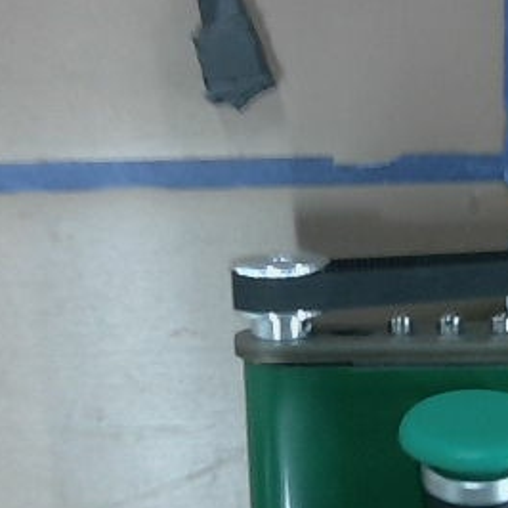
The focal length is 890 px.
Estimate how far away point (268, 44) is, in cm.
29.0
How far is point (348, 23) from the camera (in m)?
0.289
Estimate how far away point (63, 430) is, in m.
0.326
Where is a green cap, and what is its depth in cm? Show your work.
Location: (474, 434)
Edges: (475, 390), (475, 478)
Span in the image = 478 − 390 = 88 px
True span ≈ 2.5 cm
Distance = focal length × true span ÷ span in the image = 890 × 2.5 ÷ 88 = 25.3 cm
